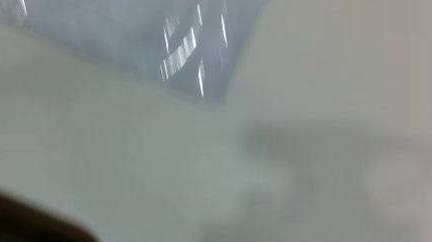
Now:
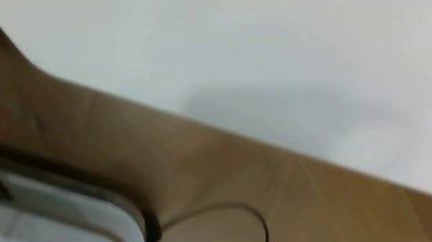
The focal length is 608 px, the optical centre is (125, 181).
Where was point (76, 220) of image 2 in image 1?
out of view
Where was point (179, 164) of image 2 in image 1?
out of view
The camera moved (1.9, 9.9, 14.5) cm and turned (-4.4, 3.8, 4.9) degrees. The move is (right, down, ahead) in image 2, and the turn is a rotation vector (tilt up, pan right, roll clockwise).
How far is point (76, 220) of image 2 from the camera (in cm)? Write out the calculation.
Match in image 1: out of view, so can't triangulate
Estimated depth ≈ 73.0 cm
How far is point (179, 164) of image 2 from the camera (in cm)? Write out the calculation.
Match in image 1: out of view, so can't triangulate
Estimated depth ≈ 112.4 cm
